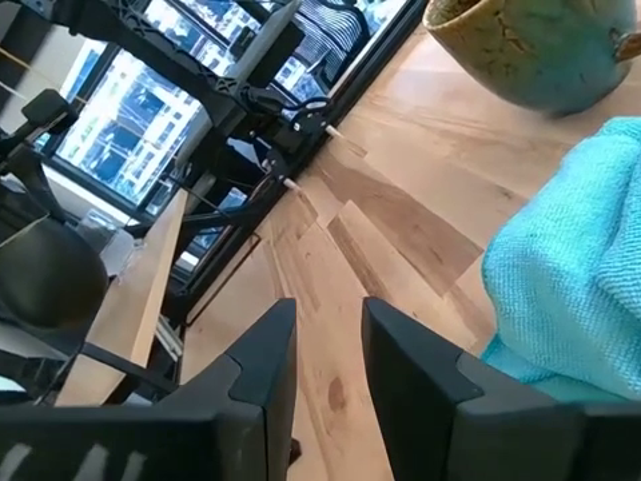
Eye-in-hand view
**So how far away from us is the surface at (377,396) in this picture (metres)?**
approx. 0.094 m

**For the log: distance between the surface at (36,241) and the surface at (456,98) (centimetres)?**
approx. 43.5 cm

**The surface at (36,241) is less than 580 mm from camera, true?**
yes

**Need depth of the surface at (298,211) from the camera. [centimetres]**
approx. 62.5 cm

